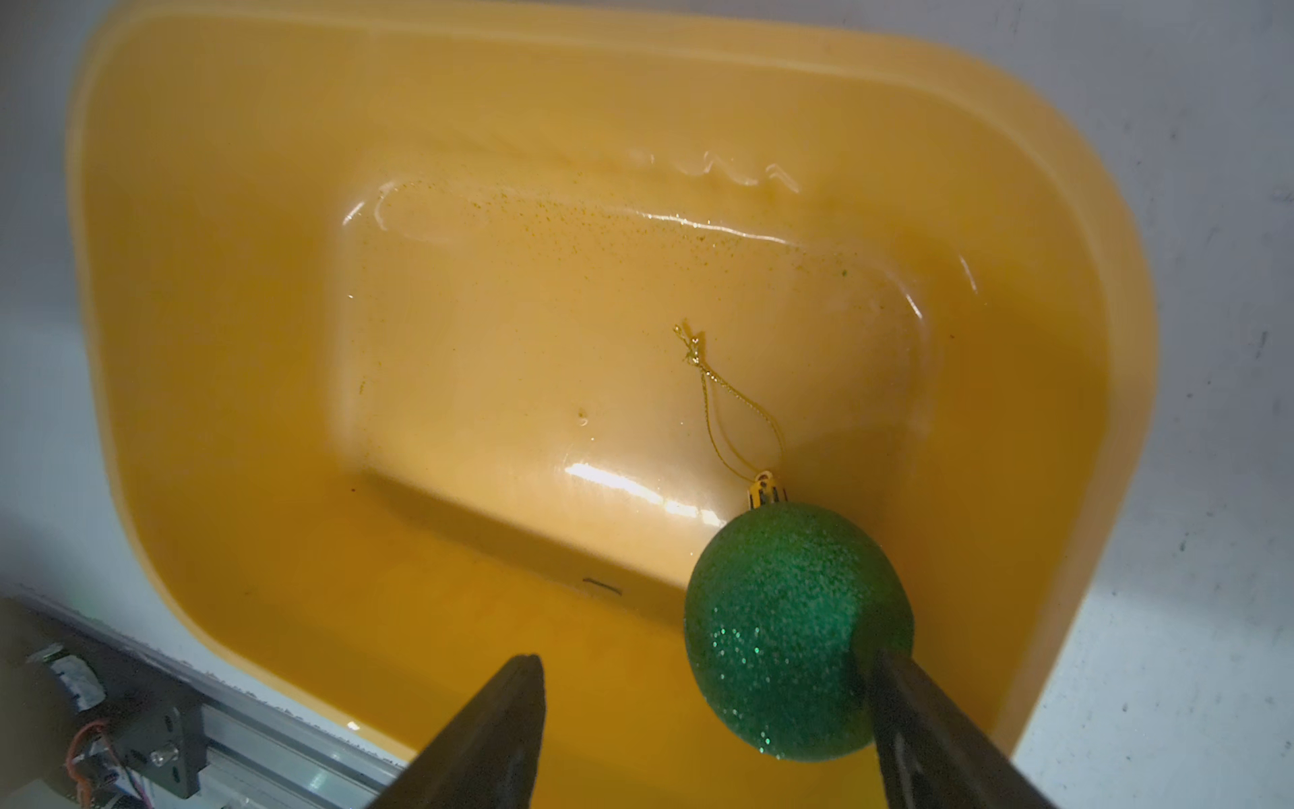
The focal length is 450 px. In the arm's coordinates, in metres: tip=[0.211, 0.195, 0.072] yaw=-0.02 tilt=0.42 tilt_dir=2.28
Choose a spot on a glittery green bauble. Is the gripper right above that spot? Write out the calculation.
Glittery green bauble: at (798, 631)
Where the gripper would land: (699, 651)
Gap right in the picture ≈ 0.021 m
Gap up in the picture ≈ 0.010 m
Picture right, in the arm's axes = (cos(yaw), sin(yaw)) = (cos(-0.02), sin(-0.02)) = (1.000, -0.020)
Picture up, in the arm's axes = (-sin(yaw), cos(yaw)) = (0.020, 1.000)
Move = gap right × picture right + gap up × picture up = 0.021 × (1.000, -0.020) + 0.010 × (0.020, 1.000) = (0.021, 0.010) m
New position = tip + move = (0.211, 0.195) + (0.021, 0.010) = (0.232, 0.205) m
Length of the move = √(0.021² + 0.010²) = 0.023 m
Lined up (within 0.02 m)? 0.023 ≥ 0.02, so no
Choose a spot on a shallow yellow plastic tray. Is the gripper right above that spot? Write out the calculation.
Shallow yellow plastic tray: at (209, 280)
Where the gripper would land: (699, 651)
Gap right in the picture ≈ -0.158 m
Gap up in the picture ≈ 0.081 m
Picture right, in the arm's axes = (cos(yaw), sin(yaw)) = (cos(-0.02), sin(-0.02)) = (1.000, -0.020)
Picture up, in the arm's axes = (-sin(yaw), cos(yaw)) = (0.020, 1.000)
Move = gap right × picture right + gap up × picture up = -0.158 × (1.000, -0.020) + 0.081 × (0.020, 1.000) = (-0.156, 0.084) m
New position = tip + move = (0.211, 0.195) + (-0.156, 0.084) = (0.055, 0.279) m
Length of the move = √((-0.156)² + 0.084²) = 0.177 m
Lined up (within 0.02 m)? 0.177 ≥ 0.02, so no
